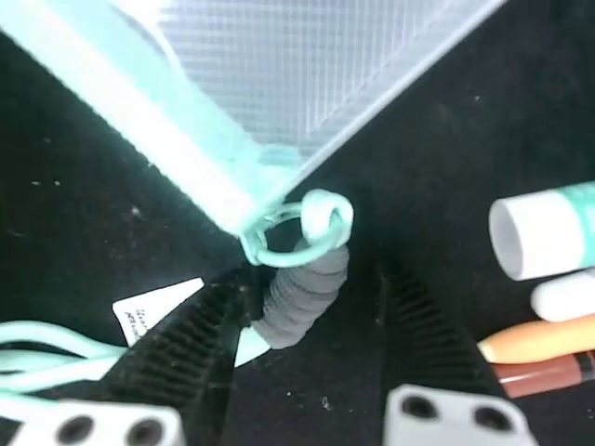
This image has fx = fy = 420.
> I want to know how far the point at <265, 276> is from the camera. Tell me briefly.
Roughly 12.1 centimetres from the viewpoint.
> Looking at this photo, what's the depth of the point at <390, 172>? Tell me briefly.
10.7 centimetres, roughly.
> Nearer to camera: the point at <337, 424>, or the point at <416, 94>? Tell me briefly.
The point at <416, 94>, it seems.
> Please report the distance between the lens and the point at <54, 124>. Tell me briefly.
Close to 10.3 centimetres.
> If I'm looking through this camera, how far away is the point at <325, 189>? Answer in a sentence.
The depth is 11.0 centimetres.
> What distance is the point at <445, 84> from the camera at? Tell me briefly.
Close to 9.6 centimetres.
> What's the length of the vector from the point at <54, 124> to the point at <445, 84>? Answer in a sentence.
That's roughly 9.3 centimetres.
